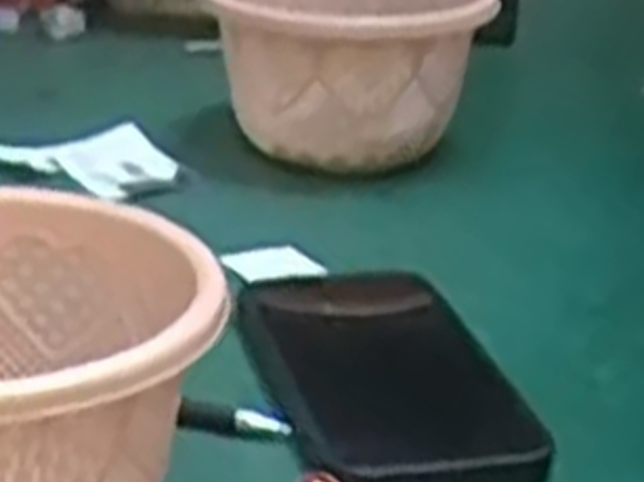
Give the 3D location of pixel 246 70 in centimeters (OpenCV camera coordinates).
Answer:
(-3.7, -8.4, 77.5)

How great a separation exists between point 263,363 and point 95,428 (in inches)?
6.95

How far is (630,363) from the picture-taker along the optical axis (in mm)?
612

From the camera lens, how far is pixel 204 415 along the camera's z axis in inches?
21.58

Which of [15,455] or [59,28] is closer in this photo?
[15,455]

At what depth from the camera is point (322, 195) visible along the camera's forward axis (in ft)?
2.500

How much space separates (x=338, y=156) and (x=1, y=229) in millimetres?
301

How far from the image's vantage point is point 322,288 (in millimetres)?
690

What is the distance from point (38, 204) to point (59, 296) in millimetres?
31

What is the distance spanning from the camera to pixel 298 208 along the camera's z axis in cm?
76.4

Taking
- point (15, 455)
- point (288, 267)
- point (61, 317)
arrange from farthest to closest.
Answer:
point (288, 267)
point (61, 317)
point (15, 455)

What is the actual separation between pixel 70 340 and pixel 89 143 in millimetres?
283

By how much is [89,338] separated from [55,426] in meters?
0.110

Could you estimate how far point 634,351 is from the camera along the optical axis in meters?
0.626

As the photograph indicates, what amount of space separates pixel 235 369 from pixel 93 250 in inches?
4.53

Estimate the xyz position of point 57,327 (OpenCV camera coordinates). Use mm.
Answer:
(-87, 29, 515)

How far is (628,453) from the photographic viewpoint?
0.557m

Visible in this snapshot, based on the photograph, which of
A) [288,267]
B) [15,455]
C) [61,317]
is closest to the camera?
[15,455]

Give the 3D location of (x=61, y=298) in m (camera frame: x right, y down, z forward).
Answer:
(-0.085, 0.019, 0.512)

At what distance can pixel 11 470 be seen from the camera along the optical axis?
406 millimetres

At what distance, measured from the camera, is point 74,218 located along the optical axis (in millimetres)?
504
